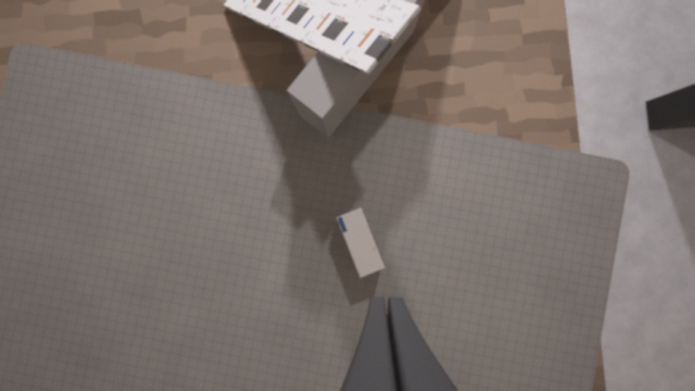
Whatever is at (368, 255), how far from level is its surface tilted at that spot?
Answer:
0 deg
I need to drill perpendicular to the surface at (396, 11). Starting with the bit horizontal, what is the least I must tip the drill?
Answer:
57 deg
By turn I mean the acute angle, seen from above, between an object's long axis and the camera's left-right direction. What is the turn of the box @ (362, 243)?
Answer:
68 deg
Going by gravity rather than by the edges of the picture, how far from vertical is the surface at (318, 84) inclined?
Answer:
90 deg
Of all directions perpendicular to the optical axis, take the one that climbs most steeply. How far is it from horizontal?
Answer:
2 deg
